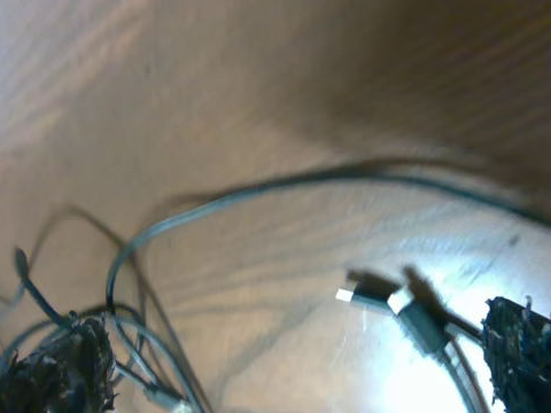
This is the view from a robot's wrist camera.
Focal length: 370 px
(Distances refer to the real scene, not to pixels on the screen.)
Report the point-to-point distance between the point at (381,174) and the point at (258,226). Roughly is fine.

Close to 7 centimetres.

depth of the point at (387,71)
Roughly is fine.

Maybe 15 centimetres.

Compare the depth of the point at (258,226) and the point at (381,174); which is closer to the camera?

It's the point at (381,174).

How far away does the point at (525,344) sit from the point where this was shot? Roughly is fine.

Roughly 8 centimetres from the viewpoint.

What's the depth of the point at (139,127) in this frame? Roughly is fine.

About 23 centimetres.

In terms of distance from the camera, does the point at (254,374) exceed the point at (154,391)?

No.

